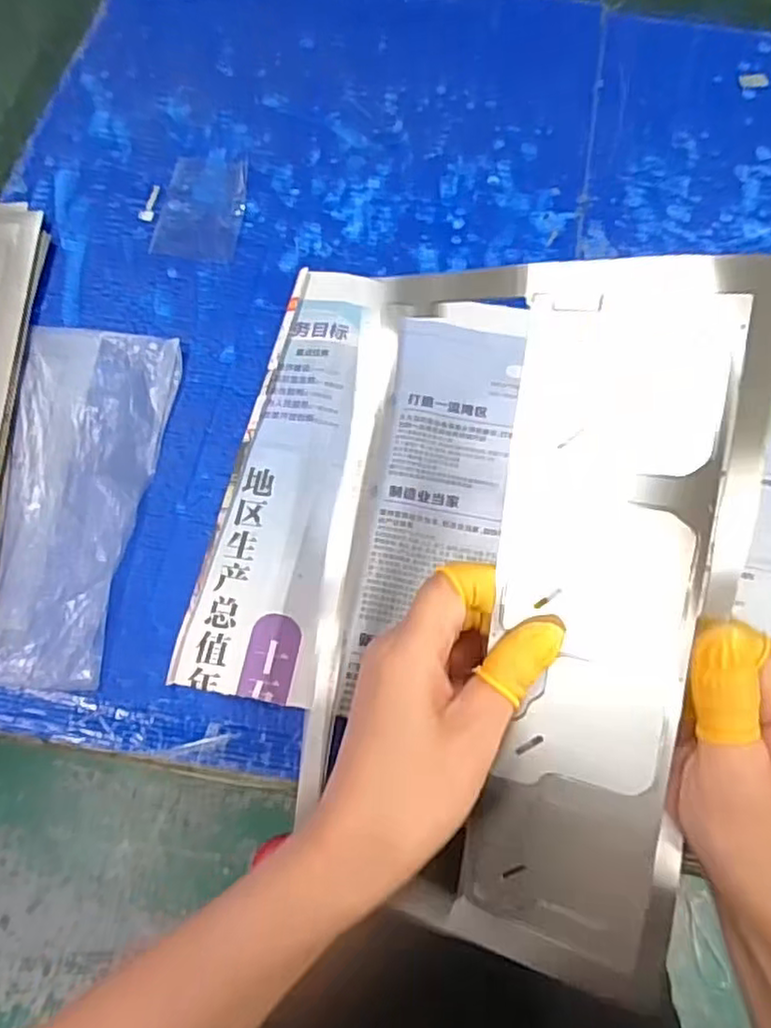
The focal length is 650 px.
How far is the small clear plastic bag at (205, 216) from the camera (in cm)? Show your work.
Endpoints: (199, 157), (199, 261)
Actual span ≈ 7.3 cm
Apparent span = 261 - 157 = 104 px
Distance from the camera = focal length * actual span / apparent span = 650 * 7.3 / 104 = 45.6 cm
